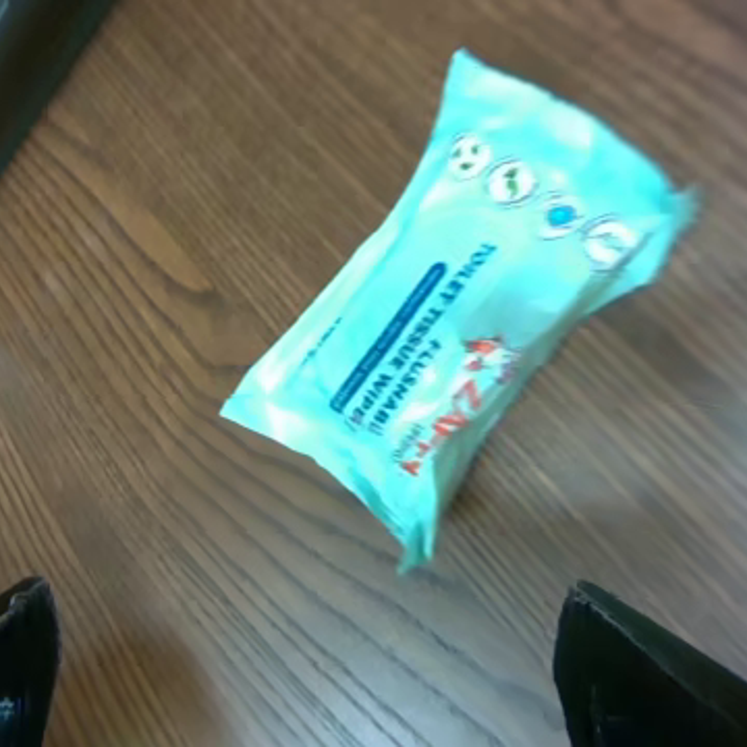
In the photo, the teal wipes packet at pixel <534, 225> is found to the right of the gripper.
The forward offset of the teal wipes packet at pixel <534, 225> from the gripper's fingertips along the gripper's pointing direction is 10 cm.
